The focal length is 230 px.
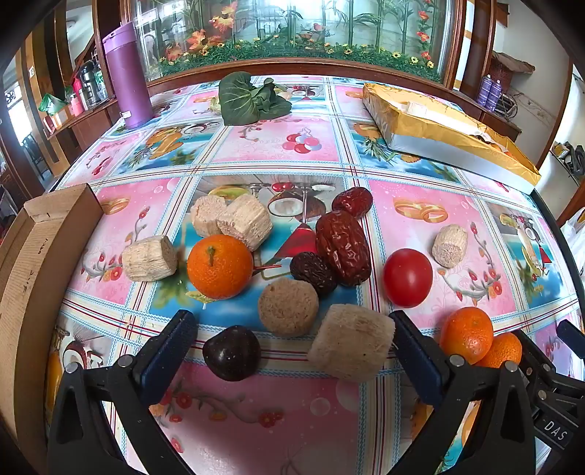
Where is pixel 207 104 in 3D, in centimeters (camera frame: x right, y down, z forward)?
(-15.1, -25.5, 32.6)

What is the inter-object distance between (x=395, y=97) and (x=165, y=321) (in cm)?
43.4

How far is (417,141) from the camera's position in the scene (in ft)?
0.634

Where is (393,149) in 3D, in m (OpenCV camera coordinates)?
(0.115, -0.108, 0.217)

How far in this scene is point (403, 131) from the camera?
189 millimetres

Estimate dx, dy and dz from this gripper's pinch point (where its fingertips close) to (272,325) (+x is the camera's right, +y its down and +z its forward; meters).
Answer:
(-0.008, 0.000, -0.036)

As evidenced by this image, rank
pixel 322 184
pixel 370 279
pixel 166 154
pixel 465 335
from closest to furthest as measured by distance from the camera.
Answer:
1. pixel 465 335
2. pixel 370 279
3. pixel 322 184
4. pixel 166 154

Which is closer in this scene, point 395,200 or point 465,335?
point 465,335

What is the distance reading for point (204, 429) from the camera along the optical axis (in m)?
0.075

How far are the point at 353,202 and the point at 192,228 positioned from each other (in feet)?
0.367

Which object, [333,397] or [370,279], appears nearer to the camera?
[333,397]

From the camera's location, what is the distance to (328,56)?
0.826 m

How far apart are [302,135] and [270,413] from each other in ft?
0.817

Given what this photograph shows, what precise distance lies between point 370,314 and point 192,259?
0.285 feet

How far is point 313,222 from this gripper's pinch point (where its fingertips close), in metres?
0.057

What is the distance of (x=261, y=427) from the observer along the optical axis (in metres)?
0.079

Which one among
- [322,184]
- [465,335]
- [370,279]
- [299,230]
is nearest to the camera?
[465,335]

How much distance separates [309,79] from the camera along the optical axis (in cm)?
35.5

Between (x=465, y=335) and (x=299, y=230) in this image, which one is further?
(x=299, y=230)

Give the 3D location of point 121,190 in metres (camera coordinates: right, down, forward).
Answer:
(-0.179, -0.059, 0.183)

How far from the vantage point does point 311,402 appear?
0.087 m

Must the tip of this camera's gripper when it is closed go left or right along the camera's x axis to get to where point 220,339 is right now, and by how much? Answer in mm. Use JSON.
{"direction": "left", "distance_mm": 30}

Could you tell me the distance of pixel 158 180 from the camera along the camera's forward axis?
0.609ft

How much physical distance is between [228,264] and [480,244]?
195mm

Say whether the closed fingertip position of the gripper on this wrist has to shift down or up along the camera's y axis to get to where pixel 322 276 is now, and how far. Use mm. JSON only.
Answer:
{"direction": "up", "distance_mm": 19}

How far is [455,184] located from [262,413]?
0.258 metres

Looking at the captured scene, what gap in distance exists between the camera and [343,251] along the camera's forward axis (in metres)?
0.114
